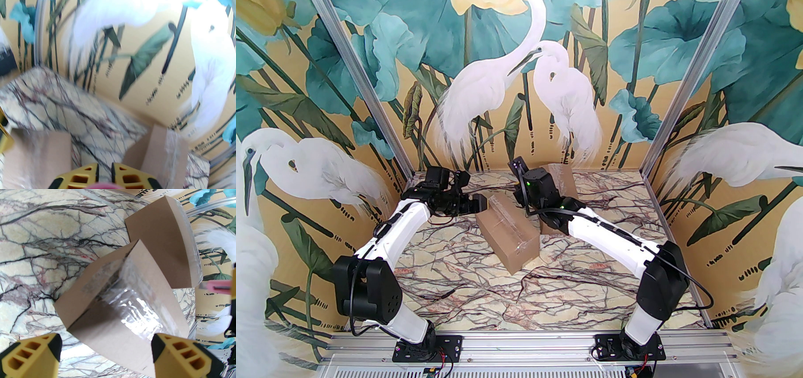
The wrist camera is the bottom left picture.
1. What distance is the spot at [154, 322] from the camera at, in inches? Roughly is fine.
approximately 5 inches
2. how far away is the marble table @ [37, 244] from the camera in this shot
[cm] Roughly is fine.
approximately 23 centimeters
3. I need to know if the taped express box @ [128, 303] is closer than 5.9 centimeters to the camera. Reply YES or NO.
NO
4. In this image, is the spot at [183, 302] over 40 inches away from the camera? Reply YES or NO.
NO
